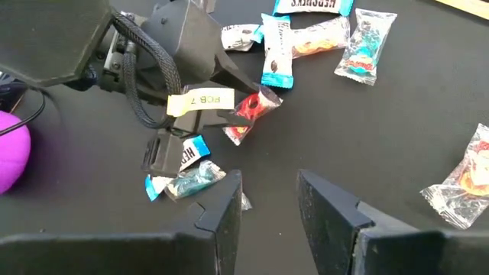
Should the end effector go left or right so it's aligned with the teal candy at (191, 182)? Left
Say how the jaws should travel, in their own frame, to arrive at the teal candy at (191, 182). Left by 76 millimeters, down by 89 millimeters, forward by 147 millimeters
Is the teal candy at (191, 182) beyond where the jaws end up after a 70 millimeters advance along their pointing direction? Yes
